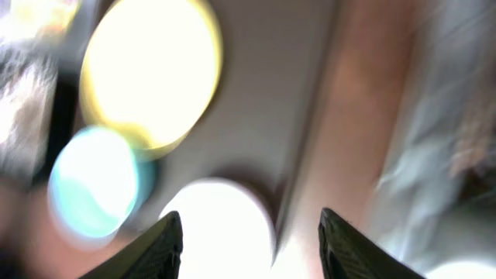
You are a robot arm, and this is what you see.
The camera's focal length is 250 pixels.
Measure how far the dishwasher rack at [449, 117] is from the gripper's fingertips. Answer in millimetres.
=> about 223 mm
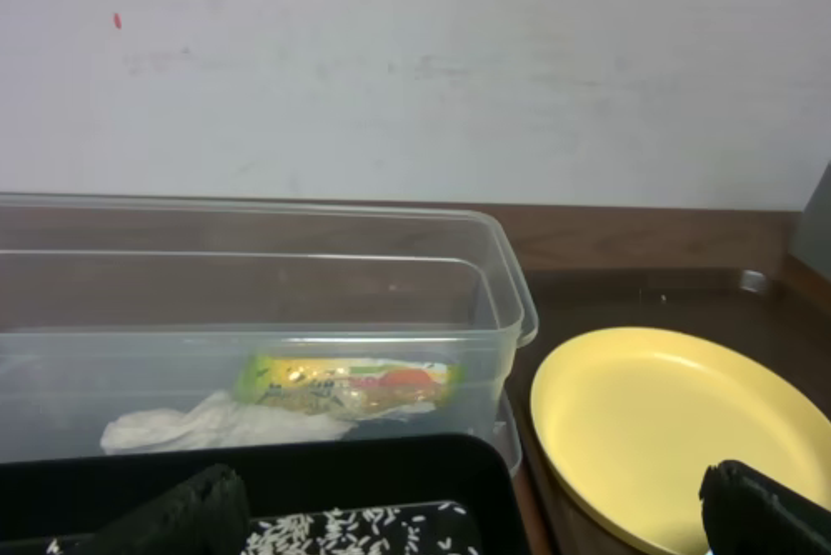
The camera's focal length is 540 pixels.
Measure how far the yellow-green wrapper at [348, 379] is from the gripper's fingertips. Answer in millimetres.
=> about 209 mm
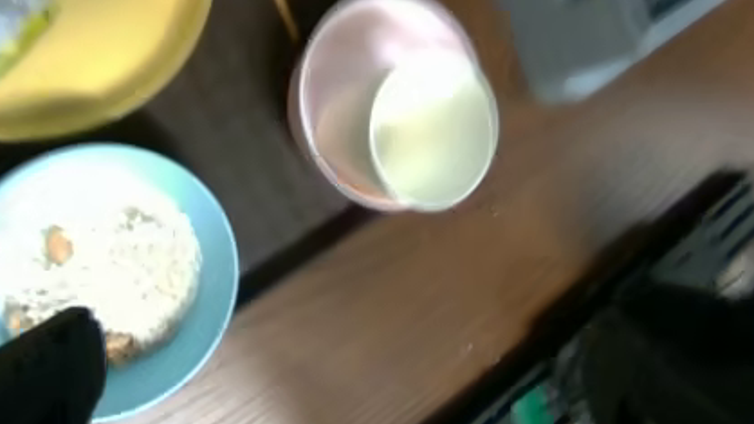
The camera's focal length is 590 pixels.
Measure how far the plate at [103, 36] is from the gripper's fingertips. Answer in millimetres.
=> about 246 mm
